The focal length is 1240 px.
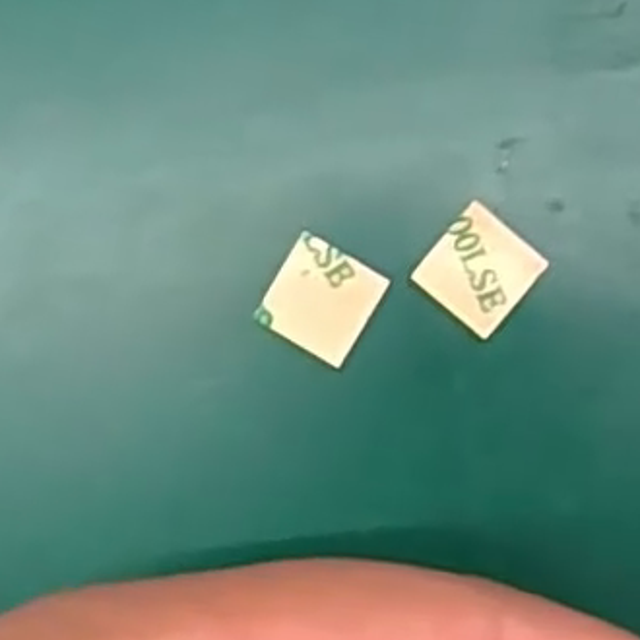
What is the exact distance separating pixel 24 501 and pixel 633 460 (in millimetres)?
93

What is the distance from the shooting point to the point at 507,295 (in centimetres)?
18.9

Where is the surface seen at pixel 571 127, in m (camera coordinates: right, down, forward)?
(0.038, -0.029, 0.189)

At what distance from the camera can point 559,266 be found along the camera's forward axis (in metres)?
0.189

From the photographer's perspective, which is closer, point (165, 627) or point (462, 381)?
point (165, 627)

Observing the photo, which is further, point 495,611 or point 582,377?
point 582,377

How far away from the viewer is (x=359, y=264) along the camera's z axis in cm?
18.9

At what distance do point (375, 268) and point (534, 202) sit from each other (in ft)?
0.086

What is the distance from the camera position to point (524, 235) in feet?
0.621

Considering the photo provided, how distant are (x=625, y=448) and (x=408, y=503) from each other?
35mm

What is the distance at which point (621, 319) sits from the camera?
0.620 feet

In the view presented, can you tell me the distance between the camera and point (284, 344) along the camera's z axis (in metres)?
0.190

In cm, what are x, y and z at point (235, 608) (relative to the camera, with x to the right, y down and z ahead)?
(-0.9, 3.0, 12.7)

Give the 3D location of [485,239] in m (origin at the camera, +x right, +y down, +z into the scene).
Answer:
(0.025, -0.012, 0.189)

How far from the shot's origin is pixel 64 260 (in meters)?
0.189

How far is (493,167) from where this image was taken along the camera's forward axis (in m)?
0.190

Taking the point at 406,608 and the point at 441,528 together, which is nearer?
the point at 406,608

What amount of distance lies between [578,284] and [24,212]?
0.084 meters

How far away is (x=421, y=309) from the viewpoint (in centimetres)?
18.9

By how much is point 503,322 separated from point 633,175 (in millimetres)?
30
